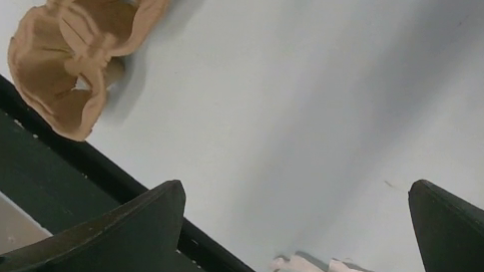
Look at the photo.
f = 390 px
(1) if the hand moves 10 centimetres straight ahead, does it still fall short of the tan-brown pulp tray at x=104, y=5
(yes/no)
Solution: yes
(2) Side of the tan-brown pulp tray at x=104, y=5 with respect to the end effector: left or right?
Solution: left
